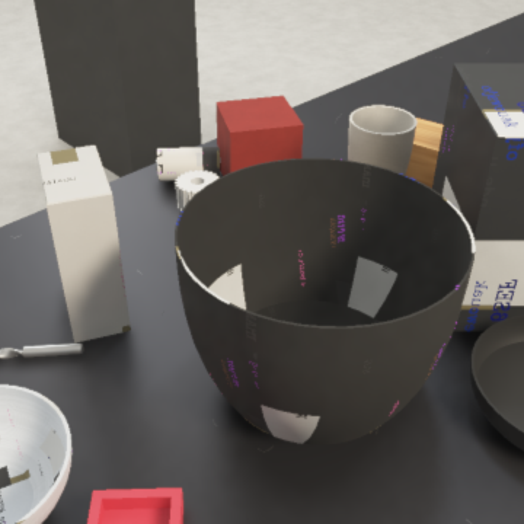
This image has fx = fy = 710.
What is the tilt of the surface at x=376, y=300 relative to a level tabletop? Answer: Approx. 67 deg
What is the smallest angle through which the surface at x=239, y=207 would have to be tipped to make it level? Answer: Approx. 87 deg
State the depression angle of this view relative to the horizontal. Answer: Approx. 37 deg
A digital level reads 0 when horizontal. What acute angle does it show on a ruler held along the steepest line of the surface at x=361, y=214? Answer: Approx. 85 deg
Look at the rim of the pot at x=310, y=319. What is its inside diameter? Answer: Approx. 14 centimeters
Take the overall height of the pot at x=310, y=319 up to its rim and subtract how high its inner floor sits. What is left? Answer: Approx. 9 centimeters
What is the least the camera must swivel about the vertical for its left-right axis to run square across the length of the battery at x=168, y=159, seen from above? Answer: Approx. 85 deg
